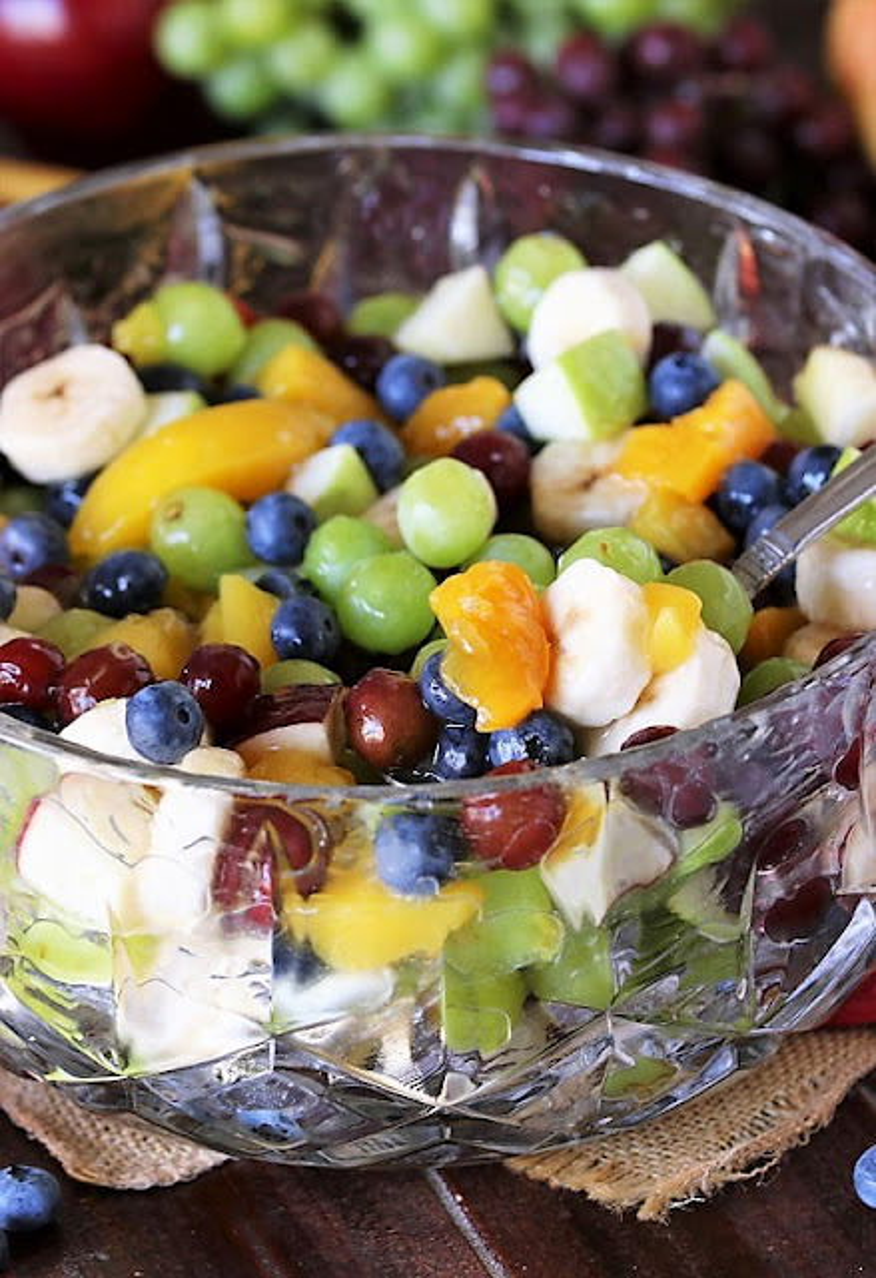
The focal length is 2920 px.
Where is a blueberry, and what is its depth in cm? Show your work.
Location: (418, 851)
Edge pixels: (378, 867), (461, 835)
Apparent span = √((461 − 378)² + (867 − 835)²) = 89 px
Real span ≈ 1.5 cm
Depth = focal length × real span ÷ apparent span = 2920 × 1.5 ÷ 89 = 49.2 cm
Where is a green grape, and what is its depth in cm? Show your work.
Location: (200, 536)
Edge pixels: (168, 494), (226, 572)
Apparent span = √((226 − 168)² + (572 − 494)²) = 97 px
Real span ≈ 2.0 cm
Depth = focal length × real span ÷ apparent span = 2920 × 2.0 ÷ 97 = 60.2 cm
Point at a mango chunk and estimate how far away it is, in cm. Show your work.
Location: (196, 460)
Edge pixels: (70, 528), (318, 412)
Apparent span = √((318 − 70)² + (528 − 412)²) = 274 px
Real span ≈ 5.8 cm
Depth = focal length × real span ÷ apparent span = 2920 × 5.8 ÷ 274 = 61.8 cm
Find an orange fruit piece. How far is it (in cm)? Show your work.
Location: (493, 641)
Edge pixels: (477, 564), (509, 725)
Apparent span = √((509 − 477)² + (725 − 564)²) = 164 px
Real span ≈ 3.0 cm
Depth = focal length × real span ÷ apparent span = 2920 × 3.0 ÷ 164 = 53.4 cm
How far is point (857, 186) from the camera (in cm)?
83.4
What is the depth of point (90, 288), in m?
0.710
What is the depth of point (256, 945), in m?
0.508
